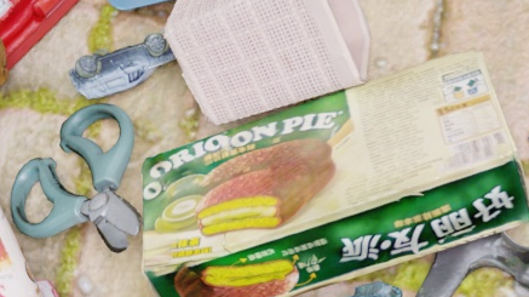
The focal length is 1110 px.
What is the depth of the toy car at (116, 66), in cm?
80.7
